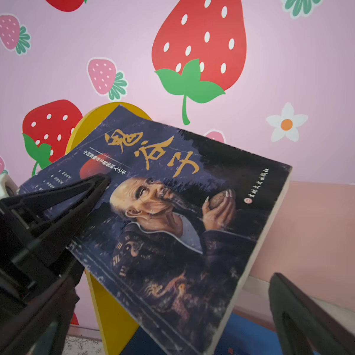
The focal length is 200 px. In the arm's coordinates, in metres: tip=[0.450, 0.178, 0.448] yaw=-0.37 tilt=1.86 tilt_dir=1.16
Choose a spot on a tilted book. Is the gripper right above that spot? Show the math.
Tilted book: at (182, 221)
Spot straight below the gripper: (175, 335)
Offset right in the picture ≈ 0.011 m
Offset up in the picture ≈ 0.049 m
Picture right, in the arm's axes = (cos(yaw), sin(yaw)) = (cos(-0.37), sin(-0.37)) = (0.932, -0.362)
Picture up, in the arm's axes = (-sin(yaw), cos(yaw)) = (0.362, 0.932)
Move = offset right × picture right + offset up × picture up = 0.011 × (0.932, -0.362) + 0.049 × (0.362, 0.932) = (0.028, 0.042) m
Goal = tip + move = (0.450, 0.178) + (0.028, 0.042) = (0.478, 0.220) m
Distance to move = √(0.028² + 0.042²) = 0.050 m
Lined up (within 0.02 m)? 0.050 ≥ 0.02, so no
